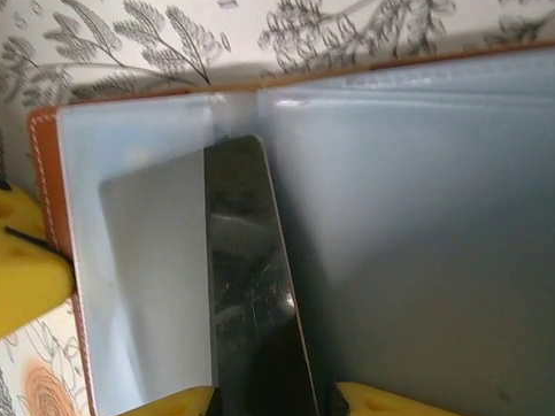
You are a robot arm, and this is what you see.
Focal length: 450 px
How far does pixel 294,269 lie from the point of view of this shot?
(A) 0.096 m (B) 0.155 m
A
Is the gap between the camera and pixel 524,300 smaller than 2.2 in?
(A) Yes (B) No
B
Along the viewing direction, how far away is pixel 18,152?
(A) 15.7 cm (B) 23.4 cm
A
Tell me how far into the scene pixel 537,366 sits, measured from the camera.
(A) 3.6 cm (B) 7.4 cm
B
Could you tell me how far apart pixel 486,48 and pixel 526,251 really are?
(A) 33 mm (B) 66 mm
A
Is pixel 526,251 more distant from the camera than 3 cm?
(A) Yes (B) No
A
